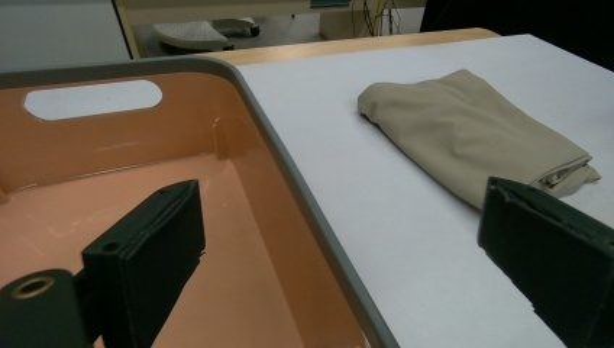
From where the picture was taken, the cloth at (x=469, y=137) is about 0.289 m away.
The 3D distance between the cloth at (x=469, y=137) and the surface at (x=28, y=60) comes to 1.463 m.
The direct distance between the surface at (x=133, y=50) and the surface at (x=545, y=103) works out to 1.371 m.
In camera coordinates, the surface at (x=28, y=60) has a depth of 1.117 m.
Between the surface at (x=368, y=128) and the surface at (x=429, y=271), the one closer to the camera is the surface at (x=429, y=271).
